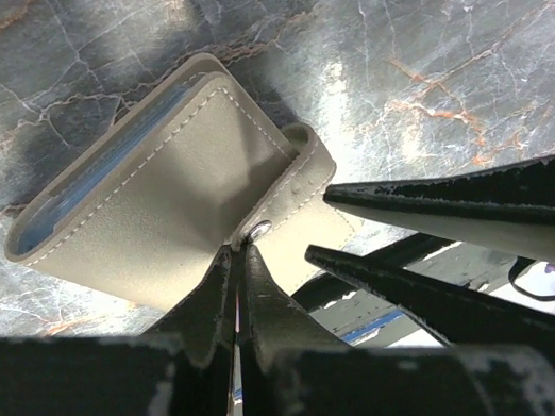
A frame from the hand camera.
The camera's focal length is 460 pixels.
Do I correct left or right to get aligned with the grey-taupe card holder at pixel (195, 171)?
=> Left
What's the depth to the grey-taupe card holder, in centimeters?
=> About 12.0 cm
